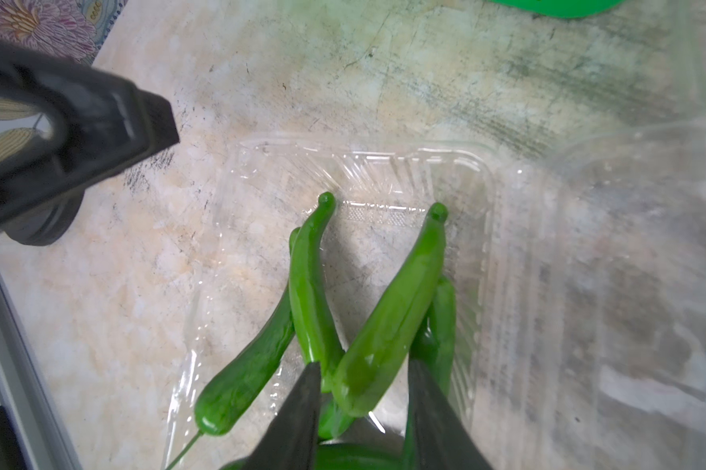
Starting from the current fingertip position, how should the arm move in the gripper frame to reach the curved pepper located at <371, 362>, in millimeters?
right 2 mm, up 7 mm and forward 2 mm
